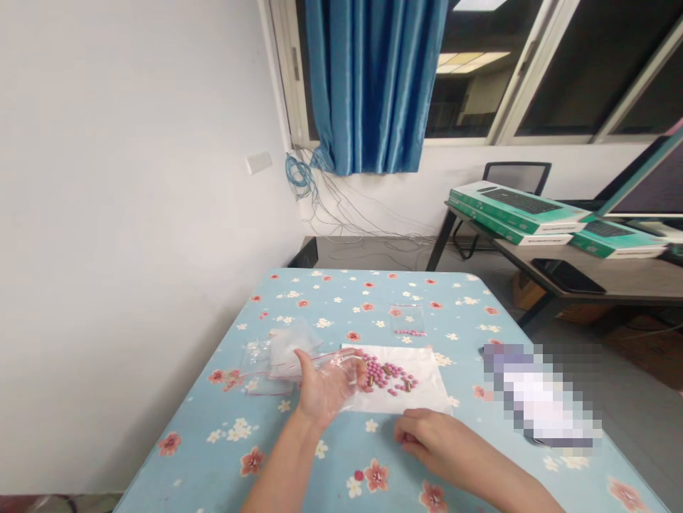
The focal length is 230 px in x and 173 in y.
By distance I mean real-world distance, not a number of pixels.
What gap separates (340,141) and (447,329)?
1.72 m

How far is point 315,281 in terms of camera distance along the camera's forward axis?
618 mm

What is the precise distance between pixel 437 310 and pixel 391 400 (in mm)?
257

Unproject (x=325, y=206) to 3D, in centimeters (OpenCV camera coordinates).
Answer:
(-14.4, -60.1, 206.4)

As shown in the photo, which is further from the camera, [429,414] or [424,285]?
[424,285]

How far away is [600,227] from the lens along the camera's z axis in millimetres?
691

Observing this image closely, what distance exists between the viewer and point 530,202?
30.41 inches

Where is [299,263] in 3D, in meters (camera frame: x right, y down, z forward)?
(-0.251, 0.056, 1.359)

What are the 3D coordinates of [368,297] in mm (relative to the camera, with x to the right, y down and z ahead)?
(66, 134, 561)

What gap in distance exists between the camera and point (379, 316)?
504 mm

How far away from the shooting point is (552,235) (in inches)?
26.52

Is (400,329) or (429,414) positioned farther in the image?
(400,329)

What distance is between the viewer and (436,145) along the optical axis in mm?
1793

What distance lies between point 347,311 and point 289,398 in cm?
23.3

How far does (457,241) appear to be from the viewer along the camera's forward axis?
2.21 metres

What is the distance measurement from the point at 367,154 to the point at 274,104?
684 mm

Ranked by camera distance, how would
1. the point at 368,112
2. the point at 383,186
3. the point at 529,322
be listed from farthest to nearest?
the point at 383,186, the point at 368,112, the point at 529,322

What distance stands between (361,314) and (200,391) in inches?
13.05

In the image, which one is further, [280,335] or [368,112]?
[368,112]

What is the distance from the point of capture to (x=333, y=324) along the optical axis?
482 millimetres

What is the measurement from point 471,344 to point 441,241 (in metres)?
0.91

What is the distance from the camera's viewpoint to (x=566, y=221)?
0.66 m

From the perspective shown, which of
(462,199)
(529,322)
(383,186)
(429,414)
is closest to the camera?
(429,414)
